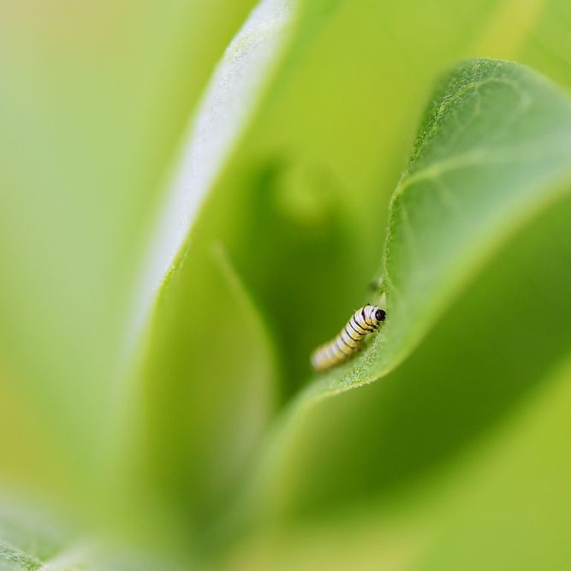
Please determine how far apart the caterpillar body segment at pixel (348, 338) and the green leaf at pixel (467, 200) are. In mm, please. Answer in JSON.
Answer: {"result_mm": 42}
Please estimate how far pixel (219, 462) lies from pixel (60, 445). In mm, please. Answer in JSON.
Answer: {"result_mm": 32}
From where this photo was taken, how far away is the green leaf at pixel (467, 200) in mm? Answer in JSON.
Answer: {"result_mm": 97}
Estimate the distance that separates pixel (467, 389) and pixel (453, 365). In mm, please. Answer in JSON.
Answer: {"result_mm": 3}
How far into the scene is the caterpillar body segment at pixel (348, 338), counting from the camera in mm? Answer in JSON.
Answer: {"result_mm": 136}
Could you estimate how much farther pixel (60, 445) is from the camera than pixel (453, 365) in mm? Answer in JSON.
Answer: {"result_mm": 30}
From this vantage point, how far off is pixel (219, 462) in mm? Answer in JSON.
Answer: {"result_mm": 155}
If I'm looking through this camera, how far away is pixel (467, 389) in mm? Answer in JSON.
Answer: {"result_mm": 148}
